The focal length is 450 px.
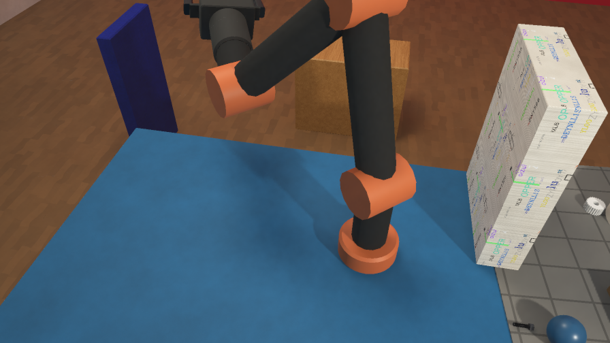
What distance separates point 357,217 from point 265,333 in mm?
189

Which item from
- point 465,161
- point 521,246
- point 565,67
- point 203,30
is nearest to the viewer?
point 565,67

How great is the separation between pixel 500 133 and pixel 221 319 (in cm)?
44.7

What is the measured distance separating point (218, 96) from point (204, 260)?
238 mm

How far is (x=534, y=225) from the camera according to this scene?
1.885ft

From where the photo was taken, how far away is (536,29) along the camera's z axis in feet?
1.911

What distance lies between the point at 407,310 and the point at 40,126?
202.1cm

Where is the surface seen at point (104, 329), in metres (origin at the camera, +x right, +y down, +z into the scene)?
(-0.255, 0.201, 0.573)

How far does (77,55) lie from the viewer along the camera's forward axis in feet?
8.288

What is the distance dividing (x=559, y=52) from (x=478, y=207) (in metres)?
0.243

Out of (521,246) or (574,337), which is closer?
(574,337)

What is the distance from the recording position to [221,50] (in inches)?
24.31

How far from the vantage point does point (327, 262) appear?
2.133ft

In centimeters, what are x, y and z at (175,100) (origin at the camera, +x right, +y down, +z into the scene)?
(-63.6, -34.9, 221.1)

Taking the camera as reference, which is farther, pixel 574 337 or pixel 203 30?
pixel 203 30

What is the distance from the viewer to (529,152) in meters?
0.500

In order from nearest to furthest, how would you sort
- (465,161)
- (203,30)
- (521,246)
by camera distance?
(521,246) < (203,30) < (465,161)

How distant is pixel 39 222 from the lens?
1640mm

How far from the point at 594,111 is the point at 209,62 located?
2250mm

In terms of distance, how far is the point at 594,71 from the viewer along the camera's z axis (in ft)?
7.975

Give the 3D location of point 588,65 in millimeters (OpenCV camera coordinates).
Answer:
(1555, -580, 2472)

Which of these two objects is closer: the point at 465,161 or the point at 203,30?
the point at 203,30

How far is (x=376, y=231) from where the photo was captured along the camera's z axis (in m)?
0.594
